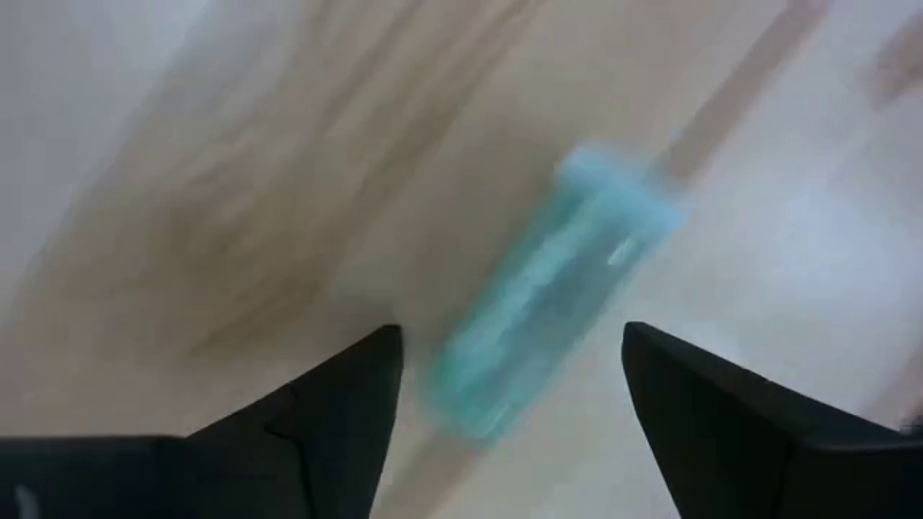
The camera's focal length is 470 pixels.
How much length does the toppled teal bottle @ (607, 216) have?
0.076 metres.

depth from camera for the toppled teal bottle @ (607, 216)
0.109 metres.

